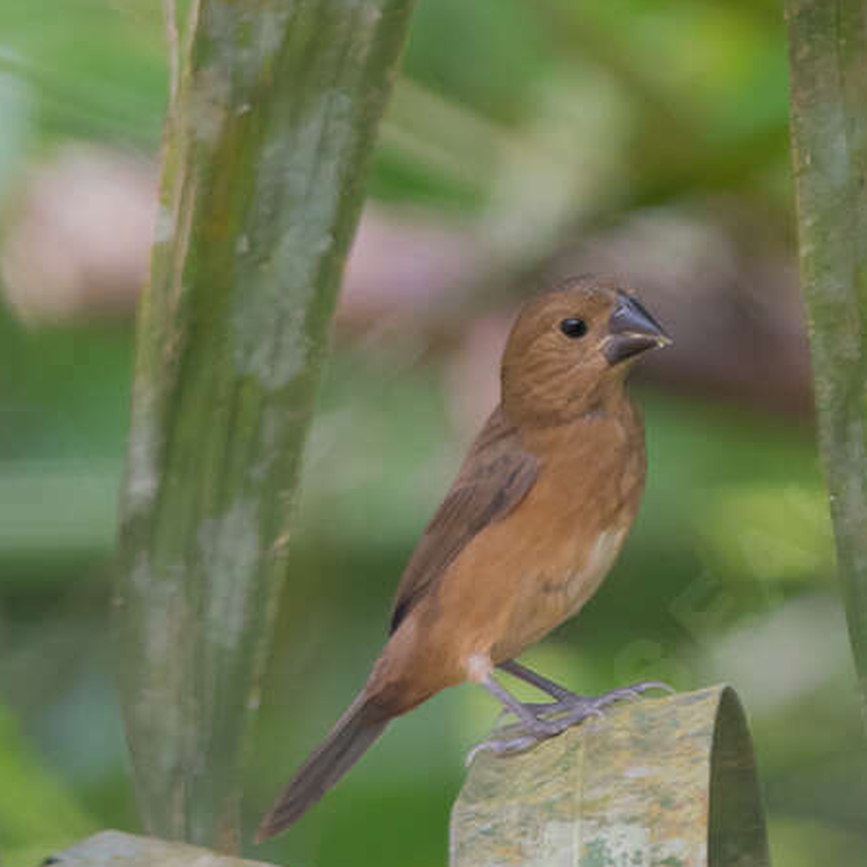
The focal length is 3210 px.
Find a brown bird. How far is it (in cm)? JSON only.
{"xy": [514, 535], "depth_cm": 49.9}
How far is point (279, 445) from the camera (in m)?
0.454
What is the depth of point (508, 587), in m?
0.499
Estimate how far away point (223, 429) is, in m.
0.453
